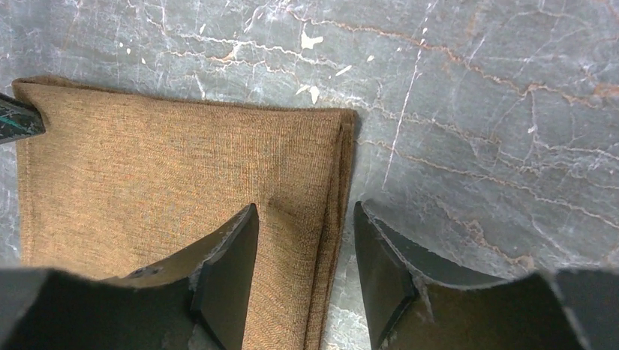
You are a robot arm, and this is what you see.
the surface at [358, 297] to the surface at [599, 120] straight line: 12.2 centimeters
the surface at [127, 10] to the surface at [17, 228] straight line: 19.8 centimeters
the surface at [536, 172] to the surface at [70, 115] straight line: 25.4 centimeters
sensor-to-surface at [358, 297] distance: 15.9 centimeters
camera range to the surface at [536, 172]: 12.7 centimeters
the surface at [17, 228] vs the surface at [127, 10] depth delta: 6.3 centimeters
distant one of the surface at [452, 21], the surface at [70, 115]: the surface at [70, 115]
